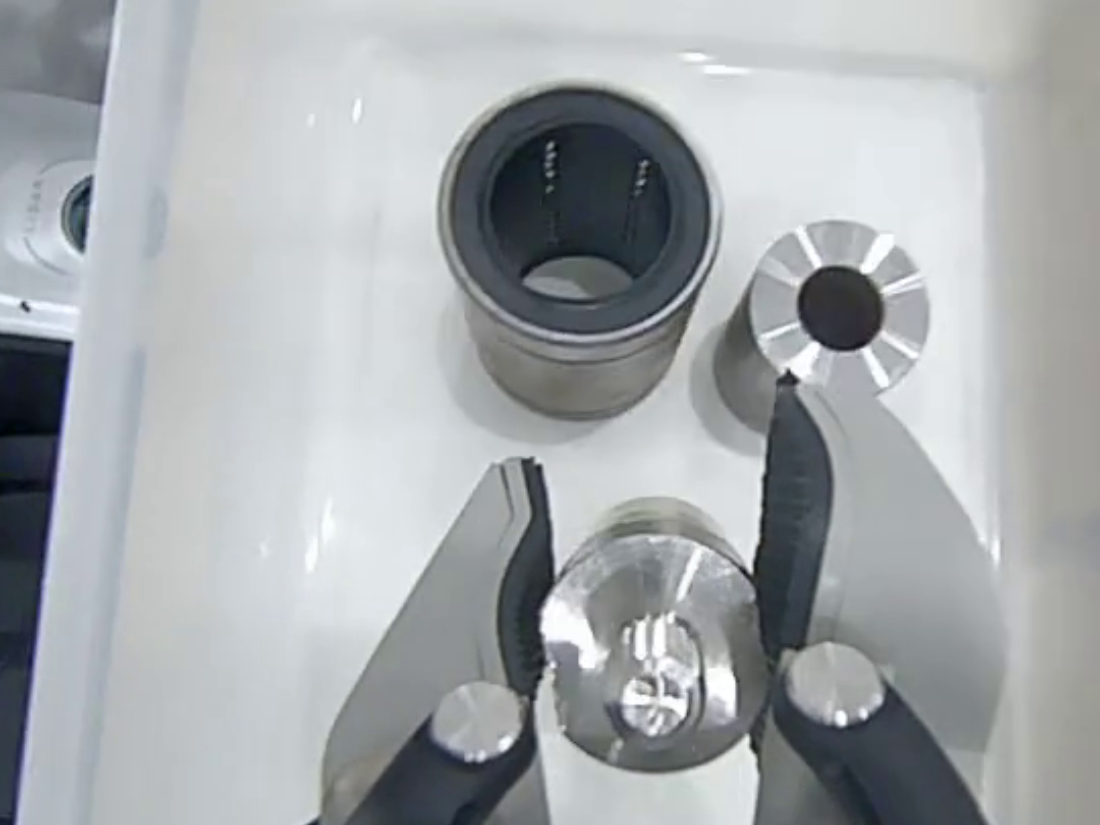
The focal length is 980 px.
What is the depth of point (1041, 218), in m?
0.248
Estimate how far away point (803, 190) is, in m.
0.258
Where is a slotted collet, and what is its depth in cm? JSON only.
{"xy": [832, 306], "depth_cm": 20.6}
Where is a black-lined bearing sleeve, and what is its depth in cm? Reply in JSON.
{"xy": [571, 243], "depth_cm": 23.4}
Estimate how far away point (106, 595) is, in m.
0.138
